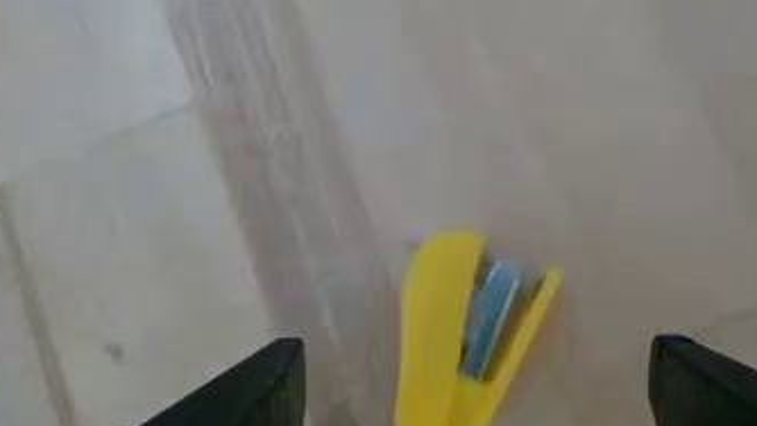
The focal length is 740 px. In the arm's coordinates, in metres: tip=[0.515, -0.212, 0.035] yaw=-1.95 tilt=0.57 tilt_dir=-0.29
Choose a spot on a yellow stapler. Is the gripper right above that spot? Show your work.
Yellow stapler: pixel (474, 302)
Going straight down, the gripper lands at: (473, 366)
Gap right in the image ≈ 0.000 m
Gap up in the image ≈ 0.010 m
Image right, in the arm's axes = (cos(yaw), sin(yaw)) = (cos(-1.95), sin(-1.95)) = (-0.370, -0.929)
Image up, in the arm's axes = (-sin(yaw), cos(yaw)) = (0.929, -0.370)
Move = gap right · image right + gap up · image up = 0.000 · (-0.370, -0.929) + 0.010 · (0.929, -0.370) = (0.009, -0.004) m
Goal = tip + move = (0.515, -0.212) + (0.009, -0.004) = (0.524, -0.216) m
Length of the move = √(0.009² + (-0.004)²) = 0.010 m
Lined up (within 0.02 m)? 0.010 < 0.02, so yes
